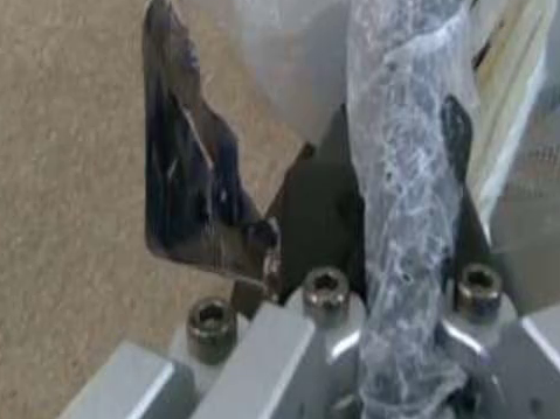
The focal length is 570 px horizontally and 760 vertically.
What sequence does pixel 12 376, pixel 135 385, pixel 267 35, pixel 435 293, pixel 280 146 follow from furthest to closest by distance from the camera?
pixel 280 146
pixel 12 376
pixel 267 35
pixel 435 293
pixel 135 385

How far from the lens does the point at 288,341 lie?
88 millimetres

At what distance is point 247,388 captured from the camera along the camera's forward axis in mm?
81

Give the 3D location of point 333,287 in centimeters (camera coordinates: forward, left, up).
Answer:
(10.3, -1.0, -1.0)

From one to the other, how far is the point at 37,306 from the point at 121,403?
295 millimetres

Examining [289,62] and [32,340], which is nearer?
[289,62]

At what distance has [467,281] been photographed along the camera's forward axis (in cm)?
10.2

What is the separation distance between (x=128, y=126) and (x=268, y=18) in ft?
0.865

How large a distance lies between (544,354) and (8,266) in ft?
1.104

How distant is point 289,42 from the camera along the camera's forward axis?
0.458 ft

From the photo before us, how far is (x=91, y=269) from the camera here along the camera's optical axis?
0.359m

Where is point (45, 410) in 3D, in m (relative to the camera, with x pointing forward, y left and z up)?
(0.337, 0.131, -0.084)

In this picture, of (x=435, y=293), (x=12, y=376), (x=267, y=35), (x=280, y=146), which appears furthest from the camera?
(x=280, y=146)

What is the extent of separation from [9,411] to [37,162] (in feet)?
0.371

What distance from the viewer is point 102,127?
38.2 cm

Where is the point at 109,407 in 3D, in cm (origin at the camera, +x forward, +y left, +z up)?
(8.1, 2.3, -2.0)

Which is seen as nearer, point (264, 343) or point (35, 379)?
point (264, 343)

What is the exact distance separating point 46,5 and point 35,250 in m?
0.132

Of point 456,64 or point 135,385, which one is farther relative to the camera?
point 456,64

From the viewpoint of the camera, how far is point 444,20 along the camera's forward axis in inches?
4.46

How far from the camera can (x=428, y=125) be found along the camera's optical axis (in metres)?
0.110

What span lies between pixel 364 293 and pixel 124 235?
28.2 cm

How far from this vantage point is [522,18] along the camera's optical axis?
0.145 meters
